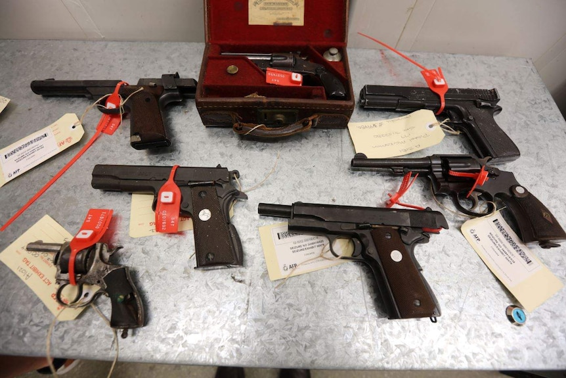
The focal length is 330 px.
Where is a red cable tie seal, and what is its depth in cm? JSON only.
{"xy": [426, 73], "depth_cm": 49.4}
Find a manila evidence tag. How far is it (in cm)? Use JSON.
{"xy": [148, 217], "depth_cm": 41.1}
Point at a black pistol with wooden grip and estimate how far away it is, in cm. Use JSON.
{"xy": [375, 246], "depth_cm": 37.0}
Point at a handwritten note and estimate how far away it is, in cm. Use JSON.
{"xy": [396, 135], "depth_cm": 45.8}
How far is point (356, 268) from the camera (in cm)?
38.9
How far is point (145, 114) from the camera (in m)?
0.434
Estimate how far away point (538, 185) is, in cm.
43.6
